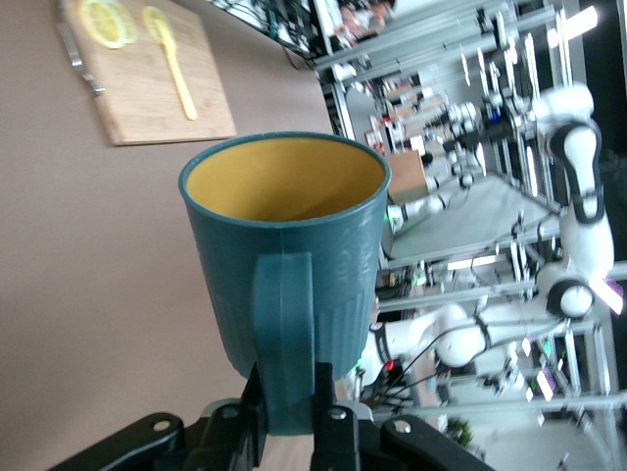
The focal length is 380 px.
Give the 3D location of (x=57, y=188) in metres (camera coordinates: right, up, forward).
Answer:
(-0.277, 0.054, 0.402)

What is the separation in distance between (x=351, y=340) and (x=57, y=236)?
37.5 cm

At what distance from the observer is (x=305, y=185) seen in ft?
0.579

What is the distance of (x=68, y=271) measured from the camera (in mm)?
396

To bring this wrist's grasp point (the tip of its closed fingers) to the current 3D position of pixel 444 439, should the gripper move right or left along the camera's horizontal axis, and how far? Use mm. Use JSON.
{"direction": "right", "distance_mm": 46}

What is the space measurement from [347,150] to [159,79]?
52.8 centimetres

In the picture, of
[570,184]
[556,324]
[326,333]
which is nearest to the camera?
[326,333]

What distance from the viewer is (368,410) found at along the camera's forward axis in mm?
128

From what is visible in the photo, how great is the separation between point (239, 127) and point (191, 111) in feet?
0.701

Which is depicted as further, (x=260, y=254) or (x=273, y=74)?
(x=273, y=74)

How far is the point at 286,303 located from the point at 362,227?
36 millimetres

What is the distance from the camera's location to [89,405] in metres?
0.387

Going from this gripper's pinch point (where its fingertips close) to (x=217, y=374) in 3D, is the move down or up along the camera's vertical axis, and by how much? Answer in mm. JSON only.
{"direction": "down", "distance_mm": 149}

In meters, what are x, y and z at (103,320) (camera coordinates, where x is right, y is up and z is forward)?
(-0.239, -0.090, 0.423)

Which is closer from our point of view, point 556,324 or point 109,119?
point 109,119

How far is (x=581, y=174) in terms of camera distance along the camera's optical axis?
2.692ft

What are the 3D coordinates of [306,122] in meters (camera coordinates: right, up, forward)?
(-0.037, 0.420, 1.358)

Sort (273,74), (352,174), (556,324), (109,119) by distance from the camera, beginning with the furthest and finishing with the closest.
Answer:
1. (273,74)
2. (556,324)
3. (109,119)
4. (352,174)

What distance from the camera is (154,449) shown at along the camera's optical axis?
10.2 cm

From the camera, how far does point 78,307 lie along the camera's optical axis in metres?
0.398

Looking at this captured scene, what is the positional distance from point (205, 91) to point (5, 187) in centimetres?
42.1

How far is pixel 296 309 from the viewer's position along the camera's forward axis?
104mm

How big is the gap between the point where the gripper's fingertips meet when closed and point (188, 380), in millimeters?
428

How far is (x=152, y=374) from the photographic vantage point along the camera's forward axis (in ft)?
1.550

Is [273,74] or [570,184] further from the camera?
[273,74]

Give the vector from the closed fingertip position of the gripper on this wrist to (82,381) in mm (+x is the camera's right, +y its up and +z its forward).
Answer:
(-229, -83, 221)

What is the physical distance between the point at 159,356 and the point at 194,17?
62.1 cm
